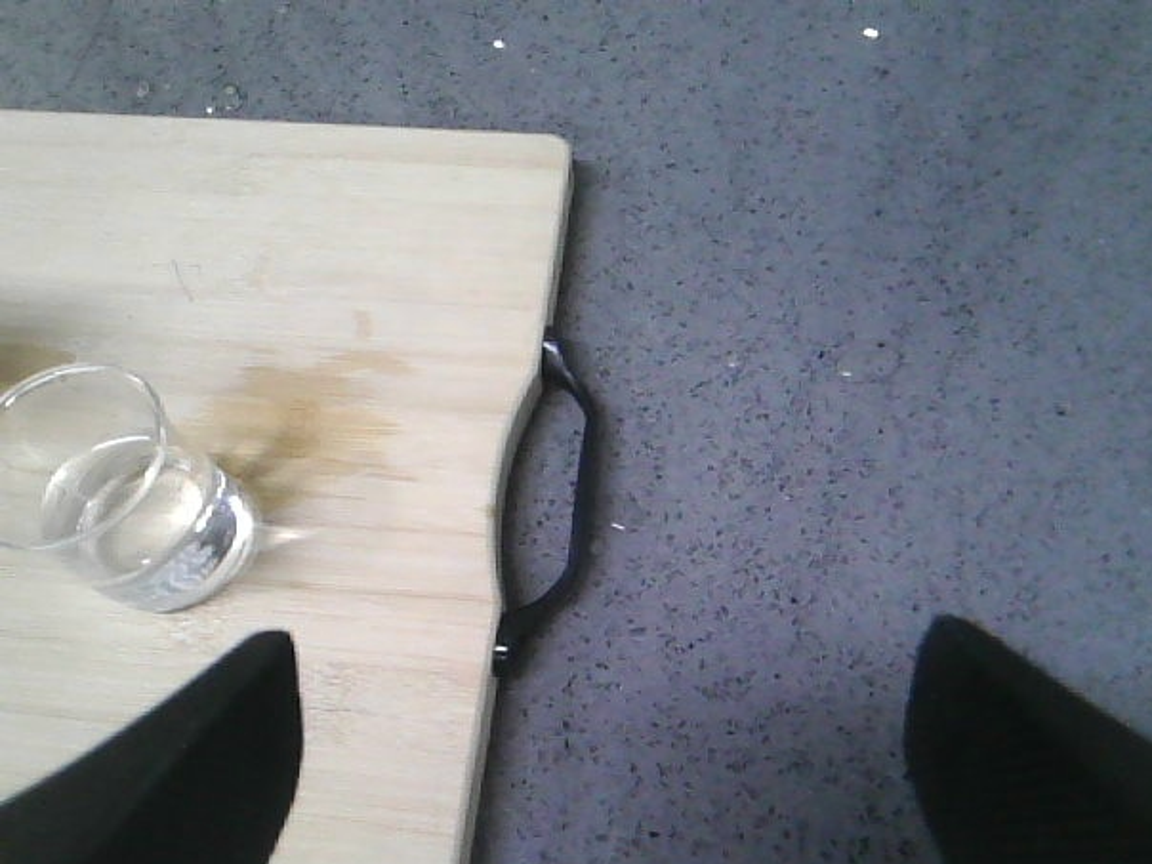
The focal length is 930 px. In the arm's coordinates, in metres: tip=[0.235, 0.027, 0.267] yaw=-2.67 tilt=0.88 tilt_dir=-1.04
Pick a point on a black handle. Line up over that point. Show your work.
Black handle: at (523, 620)
Where the gripper would land: (669, 841)
Offset right in the picture ~ -0.038 m
Offset up in the picture ~ 0.057 m
Picture right, in the arm's axes = (cos(yaw), sin(yaw)) = (cos(-2.67), sin(-2.67)) = (-0.891, -0.454)
Picture up, in the arm's axes = (-sin(yaw), cos(yaw)) = (0.454, -0.891)
Move = offset right * picture right + offset up * picture up = -0.038 * (-0.891, -0.454) + 0.057 * (0.454, -0.891) = (0.060, -0.034) m
New position = tip + move = (0.235, 0.027) + (0.060, -0.034) = (0.295, -0.007) m
Distance to move = sqrt(0.060**2 + (-0.034)**2) = 0.069 m
Lined up before moving (within 0.02 m)? 0.069 >= 0.02, so no
